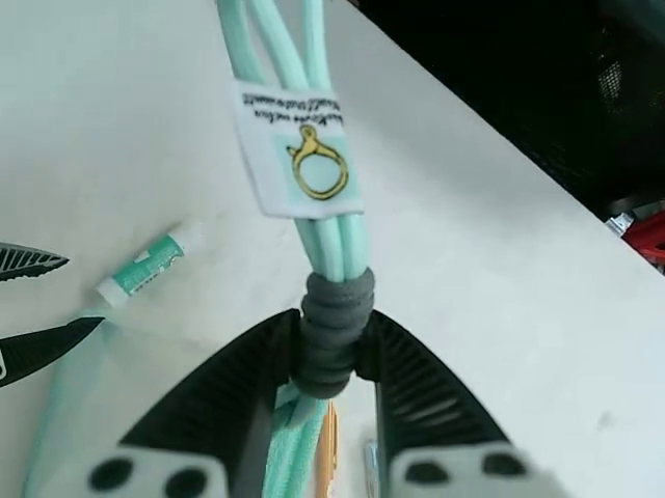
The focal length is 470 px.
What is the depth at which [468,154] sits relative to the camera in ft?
1.492

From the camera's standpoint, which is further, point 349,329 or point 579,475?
point 579,475

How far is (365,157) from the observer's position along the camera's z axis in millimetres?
423

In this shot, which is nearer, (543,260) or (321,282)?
(321,282)

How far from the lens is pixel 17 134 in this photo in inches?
13.75

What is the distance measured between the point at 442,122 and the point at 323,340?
37.6 cm

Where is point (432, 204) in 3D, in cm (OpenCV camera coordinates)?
(8.3, -4.1, 42.8)

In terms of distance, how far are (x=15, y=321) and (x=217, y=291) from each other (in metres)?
0.132

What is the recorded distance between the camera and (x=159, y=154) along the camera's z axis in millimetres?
374

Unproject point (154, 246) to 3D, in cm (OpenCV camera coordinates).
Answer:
(-13.8, -0.2, 34.3)

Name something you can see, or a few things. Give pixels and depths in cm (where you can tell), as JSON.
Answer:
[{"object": "white label", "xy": [296, 156]}, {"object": "glue stick", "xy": [147, 270], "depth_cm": 33.5}]

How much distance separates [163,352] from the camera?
334 millimetres

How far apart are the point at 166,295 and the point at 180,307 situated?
0.014m

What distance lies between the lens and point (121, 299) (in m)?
0.330

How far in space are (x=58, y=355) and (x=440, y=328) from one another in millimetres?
275

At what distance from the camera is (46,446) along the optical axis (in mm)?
301

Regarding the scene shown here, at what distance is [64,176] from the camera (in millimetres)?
350

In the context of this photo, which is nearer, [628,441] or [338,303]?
[338,303]
